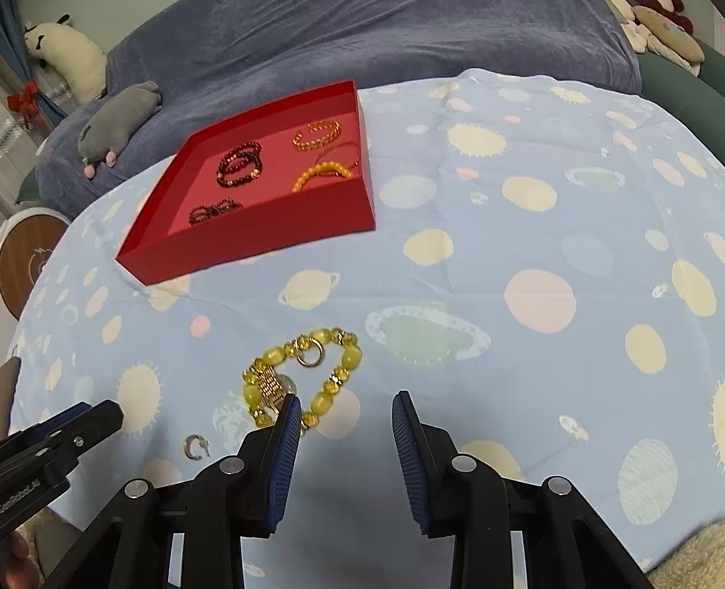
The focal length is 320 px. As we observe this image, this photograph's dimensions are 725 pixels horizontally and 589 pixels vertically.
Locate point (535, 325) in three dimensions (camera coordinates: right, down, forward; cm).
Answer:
(10.2, 1.6, 17.3)

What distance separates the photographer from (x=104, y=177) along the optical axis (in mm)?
860

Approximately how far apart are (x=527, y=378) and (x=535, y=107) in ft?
1.141

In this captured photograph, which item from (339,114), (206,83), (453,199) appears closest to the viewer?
(453,199)

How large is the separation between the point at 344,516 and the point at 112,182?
4.144 ft

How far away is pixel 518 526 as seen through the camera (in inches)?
2.41

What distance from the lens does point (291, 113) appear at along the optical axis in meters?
0.375

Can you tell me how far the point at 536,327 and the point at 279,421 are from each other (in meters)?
0.151

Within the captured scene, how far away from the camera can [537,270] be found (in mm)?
193

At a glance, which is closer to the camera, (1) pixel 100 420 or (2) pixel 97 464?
(1) pixel 100 420

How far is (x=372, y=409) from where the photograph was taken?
0.168 meters

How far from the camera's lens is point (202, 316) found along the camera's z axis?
0.236 metres

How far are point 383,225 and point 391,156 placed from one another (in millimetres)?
100

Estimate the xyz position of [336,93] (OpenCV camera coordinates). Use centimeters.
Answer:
(-2.9, -25.7, 35.7)

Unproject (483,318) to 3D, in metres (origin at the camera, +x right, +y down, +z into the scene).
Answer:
(0.072, 0.013, 0.183)

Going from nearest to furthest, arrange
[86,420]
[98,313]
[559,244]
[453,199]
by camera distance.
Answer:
[86,420], [559,244], [453,199], [98,313]

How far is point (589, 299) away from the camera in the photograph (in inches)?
6.77

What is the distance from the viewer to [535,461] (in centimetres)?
13.1

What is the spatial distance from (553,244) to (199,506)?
24.1 centimetres

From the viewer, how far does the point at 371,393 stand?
6.83 inches

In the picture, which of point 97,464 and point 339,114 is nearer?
point 97,464

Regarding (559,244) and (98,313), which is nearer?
(559,244)

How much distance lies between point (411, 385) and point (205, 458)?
13.6 centimetres
